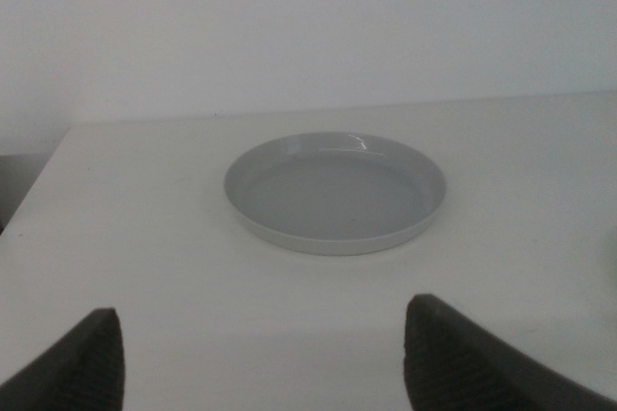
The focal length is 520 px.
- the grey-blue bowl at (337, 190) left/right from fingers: 7.4 cm right
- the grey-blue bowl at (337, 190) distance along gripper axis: 34.1 cm
